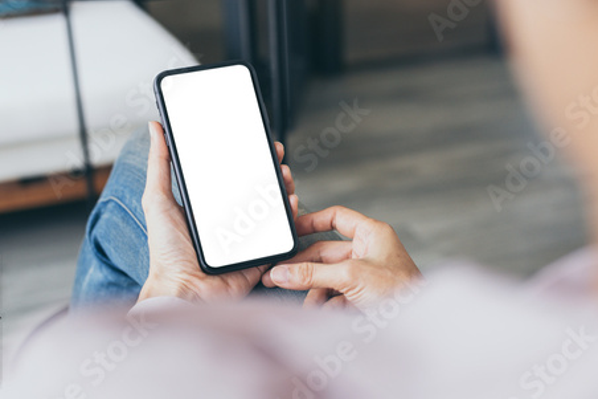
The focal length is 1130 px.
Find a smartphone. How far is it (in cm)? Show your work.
Position in the image: (225, 166)
Edge pixels: (199, 68), (254, 264)
Span in the image = sqrt((254 - 199)^2 + (264 - 68)^2) = 204 px
Real span: about 15.0 cm
Depth = focal length * real span / span in the image = 1130 * 15.0 / 204 = 83.1 cm
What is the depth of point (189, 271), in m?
0.804
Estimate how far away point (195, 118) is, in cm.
83.8
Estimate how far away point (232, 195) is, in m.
0.823
